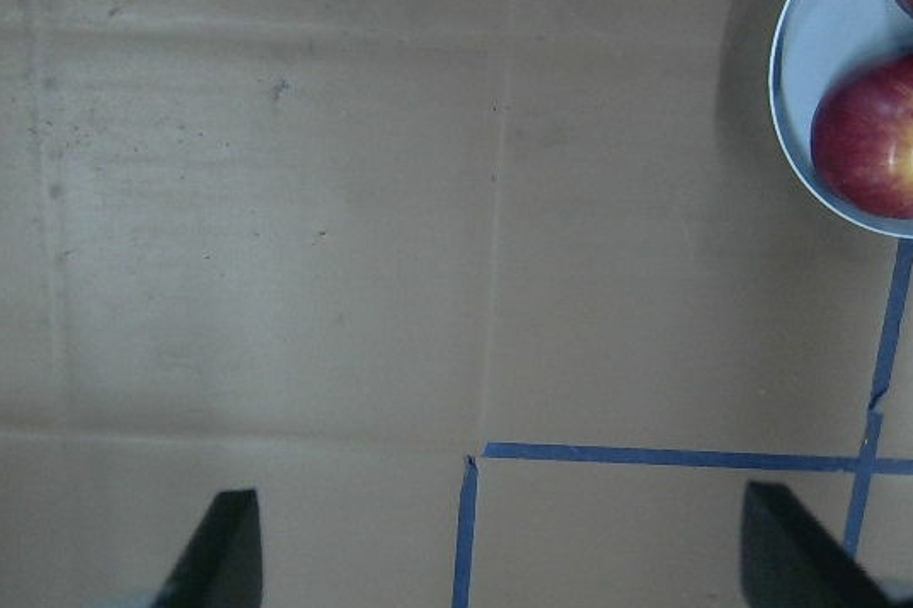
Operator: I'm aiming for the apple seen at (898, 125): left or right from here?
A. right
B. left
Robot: A. right
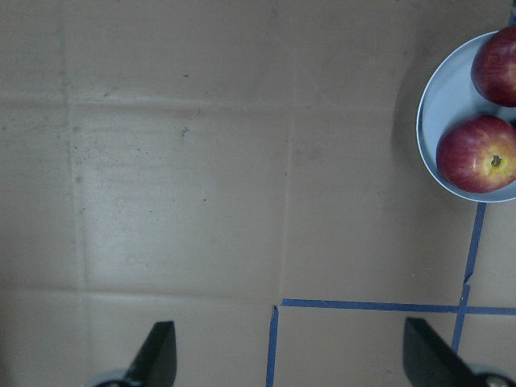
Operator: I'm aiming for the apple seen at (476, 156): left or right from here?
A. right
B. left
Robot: A. right
